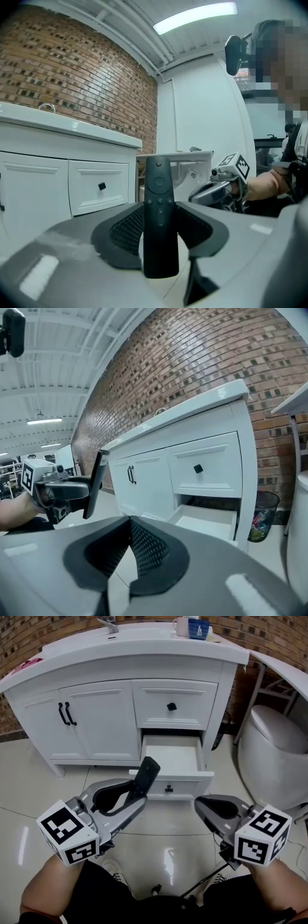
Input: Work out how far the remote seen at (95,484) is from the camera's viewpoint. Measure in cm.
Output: approximately 16.2 cm
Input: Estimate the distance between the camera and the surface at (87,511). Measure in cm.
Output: approximately 16.3 cm
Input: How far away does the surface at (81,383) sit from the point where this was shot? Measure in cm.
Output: approximately 185.5 cm
